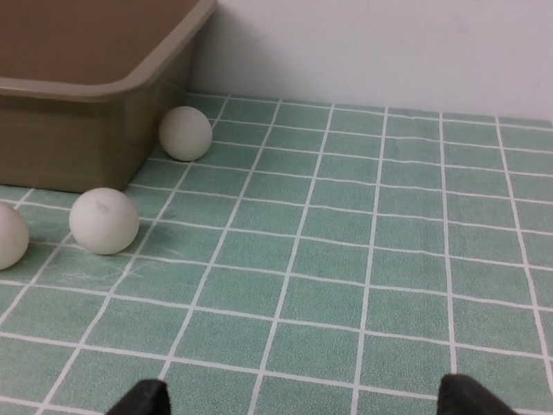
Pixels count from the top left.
Looking through the camera, the small white plastic ball at column 103, row 217 is about 357 mm away.
The estimated width of the small white plastic ball at column 103, row 217 is 39 mm.
